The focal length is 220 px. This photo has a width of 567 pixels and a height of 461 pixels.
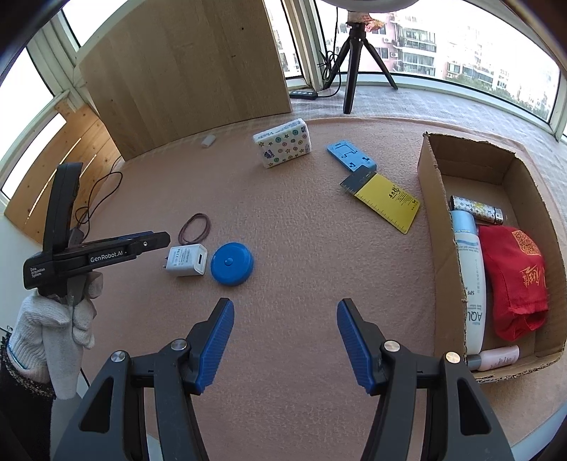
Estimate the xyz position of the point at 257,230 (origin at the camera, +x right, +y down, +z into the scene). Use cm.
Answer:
(-3.3, -1.9, 26.1)

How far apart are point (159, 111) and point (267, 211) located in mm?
422

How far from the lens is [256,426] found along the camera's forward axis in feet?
0.511

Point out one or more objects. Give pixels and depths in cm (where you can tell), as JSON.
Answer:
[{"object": "adapter", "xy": [186, 260], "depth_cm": 23.8}, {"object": "blue stand", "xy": [350, 156], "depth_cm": 27.6}, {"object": "cardboard box", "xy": [430, 198], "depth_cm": 19.4}, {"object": "red pouch", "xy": [513, 277]}, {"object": "wooden panel", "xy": [184, 64]}, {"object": "yellow notebook", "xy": [386, 202], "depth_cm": 23.1}]

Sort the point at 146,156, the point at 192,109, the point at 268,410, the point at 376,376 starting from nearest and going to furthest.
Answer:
the point at 376,376, the point at 268,410, the point at 192,109, the point at 146,156

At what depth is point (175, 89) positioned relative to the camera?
0.350 m

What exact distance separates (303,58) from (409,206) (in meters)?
0.415

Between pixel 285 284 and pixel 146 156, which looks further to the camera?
pixel 146 156

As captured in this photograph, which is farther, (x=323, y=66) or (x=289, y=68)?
(x=289, y=68)

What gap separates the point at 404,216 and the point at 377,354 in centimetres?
19.6

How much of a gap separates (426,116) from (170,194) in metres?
0.508

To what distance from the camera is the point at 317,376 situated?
0.171 m

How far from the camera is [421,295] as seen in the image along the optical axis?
0.179 m

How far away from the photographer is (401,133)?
28.6 centimetres

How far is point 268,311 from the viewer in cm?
21.2

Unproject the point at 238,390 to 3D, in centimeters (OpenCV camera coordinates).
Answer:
(-4.5, 14.2, 17.8)

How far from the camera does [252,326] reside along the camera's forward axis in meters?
0.208

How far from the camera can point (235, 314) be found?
21.8 cm
